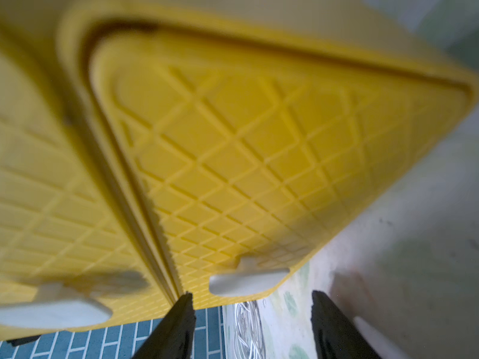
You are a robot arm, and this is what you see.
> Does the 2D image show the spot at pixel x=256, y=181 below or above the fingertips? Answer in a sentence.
In the 2D image, the spot at pixel x=256, y=181 is above the fingertips.
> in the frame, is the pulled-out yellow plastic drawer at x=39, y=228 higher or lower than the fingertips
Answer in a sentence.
In the frame, the pulled-out yellow plastic drawer at x=39, y=228 appears higher than the fingertips.
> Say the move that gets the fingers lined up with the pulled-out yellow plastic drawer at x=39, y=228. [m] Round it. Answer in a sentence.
Along its own axes, the gripper should go toward the pulled-out yellow plastic drawer at x=39, y=228 by 0.06 metres to the left and 0.05 metres up.
